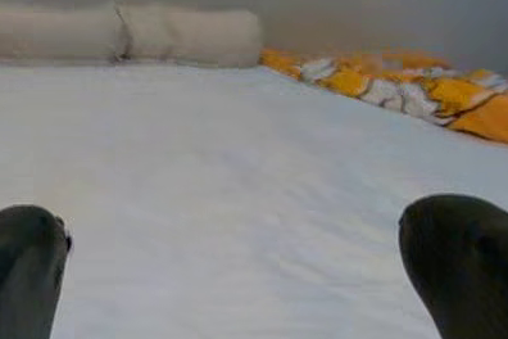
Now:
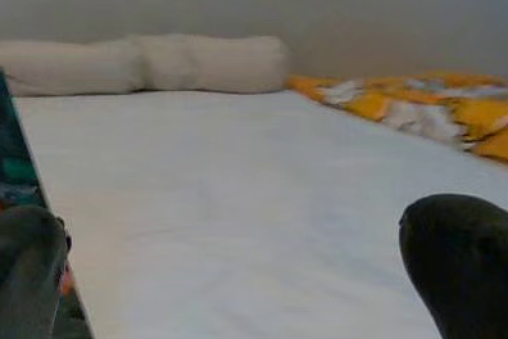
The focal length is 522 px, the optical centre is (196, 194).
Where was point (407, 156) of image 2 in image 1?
[394, 129]
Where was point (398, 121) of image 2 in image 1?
[377, 98]
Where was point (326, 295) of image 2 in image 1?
[380, 248]
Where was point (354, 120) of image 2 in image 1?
[336, 95]
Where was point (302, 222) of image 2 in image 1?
[331, 186]
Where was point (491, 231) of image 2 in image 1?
on the gripper
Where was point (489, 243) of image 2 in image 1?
on the gripper
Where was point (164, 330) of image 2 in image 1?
[257, 279]
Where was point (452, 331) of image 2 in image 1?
on the gripper
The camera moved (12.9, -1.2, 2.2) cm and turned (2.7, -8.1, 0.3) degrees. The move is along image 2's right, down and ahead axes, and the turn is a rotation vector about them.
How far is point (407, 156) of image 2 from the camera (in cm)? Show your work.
In image 1: (394, 129)
Lens distortion: small
Corrected for the turn = (394, 129) rotated by (-2.7, 8.1, -0.3) degrees = (482, 149)
Disparity in x = 482 - 407 = 75 px
Pixels from centre = 482 - 196 = 286 px
Depth = (focal length * move right - pixels from centre * move ahead) / disparity = (522 * 12.9 - 286 * 2.2) / 75 = (6733.8 - 629.2) / 75 = 6104.6 / 75 = 81.4 cm
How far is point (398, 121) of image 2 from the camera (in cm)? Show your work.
In image 1: (377, 98)
Lens distortion: small
Corrected for the turn = (377, 98) rotated by (-2.7, 8.1, -0.3) degrees = (462, 117)
Disparity in x = 462 - 398 = 64 px
Pixels from centre = 462 - 196 = 266 px
Depth = (focal length * move right - pixels from centre * move ahead) / disparity = (522 * 12.9 - 266 * 2.2) / 64 = (6733.8 - 585.2) / 64 = 6148.6 / 64 = 96.1 cm
